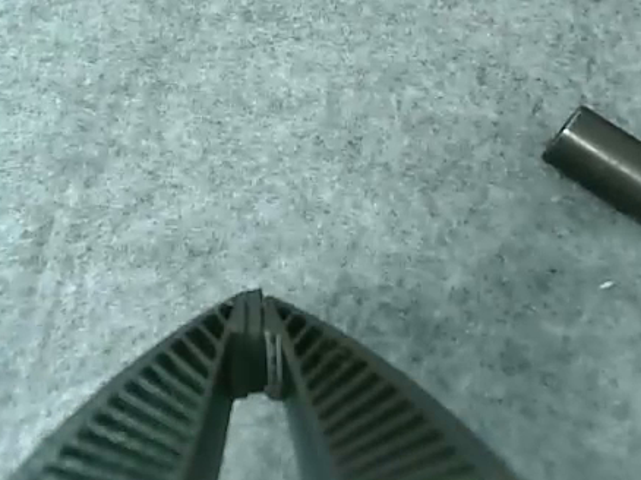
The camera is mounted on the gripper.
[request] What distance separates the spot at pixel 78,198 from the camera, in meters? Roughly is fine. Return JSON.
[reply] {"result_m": 0.18}
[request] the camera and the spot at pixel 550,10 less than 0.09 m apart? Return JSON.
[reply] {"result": false}
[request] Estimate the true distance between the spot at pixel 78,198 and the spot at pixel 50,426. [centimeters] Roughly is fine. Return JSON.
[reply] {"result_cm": 6}
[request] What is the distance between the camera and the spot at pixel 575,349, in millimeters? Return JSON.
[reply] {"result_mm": 172}
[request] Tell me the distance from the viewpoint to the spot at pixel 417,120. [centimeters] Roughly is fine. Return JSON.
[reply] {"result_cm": 19}
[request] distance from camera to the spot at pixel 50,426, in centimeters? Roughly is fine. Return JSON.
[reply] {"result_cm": 16}
